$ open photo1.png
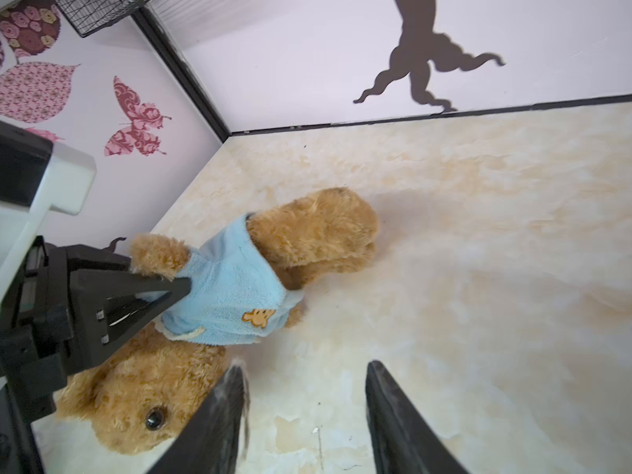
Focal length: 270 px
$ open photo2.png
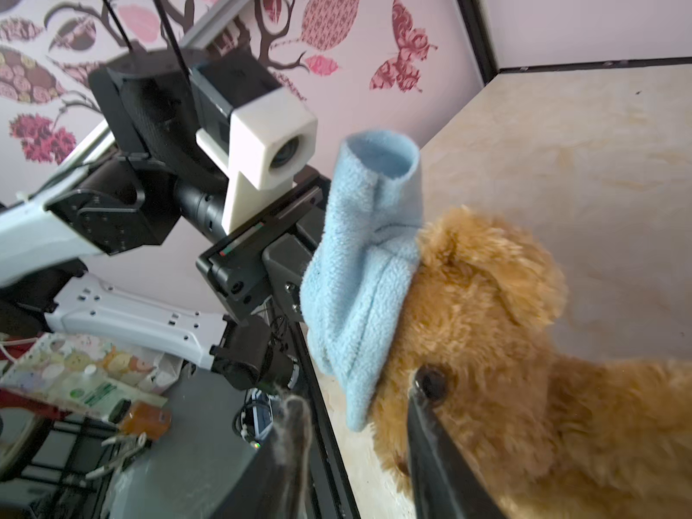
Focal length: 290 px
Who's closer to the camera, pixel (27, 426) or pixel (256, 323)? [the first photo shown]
Pixel (256, 323).
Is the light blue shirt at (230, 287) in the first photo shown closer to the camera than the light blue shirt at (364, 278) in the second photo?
No.
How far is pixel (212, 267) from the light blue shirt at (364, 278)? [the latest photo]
90 mm.
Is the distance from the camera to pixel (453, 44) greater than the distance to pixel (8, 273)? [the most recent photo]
Yes.
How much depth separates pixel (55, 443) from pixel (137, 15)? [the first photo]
197 mm.
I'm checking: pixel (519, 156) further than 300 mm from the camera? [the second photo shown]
Yes.
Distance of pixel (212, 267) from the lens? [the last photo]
164 mm.
